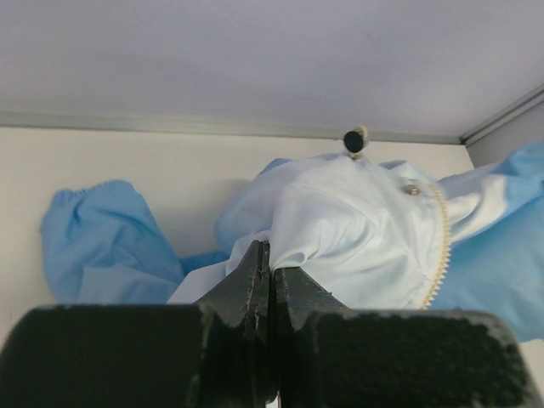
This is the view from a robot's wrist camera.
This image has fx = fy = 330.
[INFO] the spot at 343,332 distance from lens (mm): 32
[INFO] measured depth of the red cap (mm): No red cap in view.
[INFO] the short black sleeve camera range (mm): Not found.
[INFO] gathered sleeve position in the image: 93,238
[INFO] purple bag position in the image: No purple bag in view.
